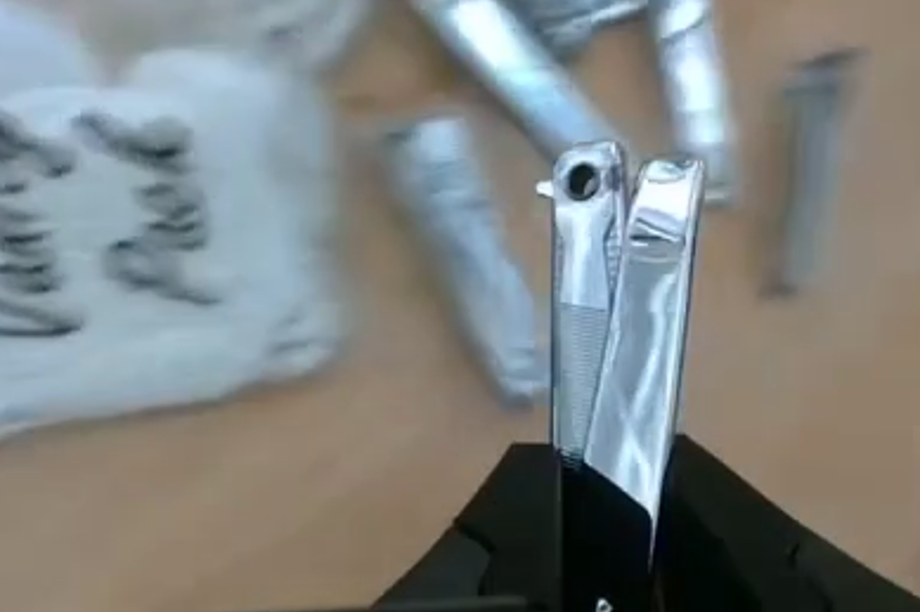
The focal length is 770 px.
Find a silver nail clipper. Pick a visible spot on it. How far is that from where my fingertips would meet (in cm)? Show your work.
Where the fingertips would meet: at (612, 463), depth ~ 11.0 cm
Silver nail clipper: at (620, 301), depth ~ 9.2 cm
Ahead = object depth - fingertip depth = 9.2 - 11.0 = -1.8 cm
Right of the fingertips ~ -0.1 cm
Down from the fingertips ~ -2.2 cm
Distance = sqrt(ahead**2 + right**2 + down**2) = sqrt((-1.8)**2 + (-0.1)**2 + (-2.2)**2) = 2.8 cm
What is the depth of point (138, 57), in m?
0.169
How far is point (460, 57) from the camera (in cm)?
19.8
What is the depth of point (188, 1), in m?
0.178
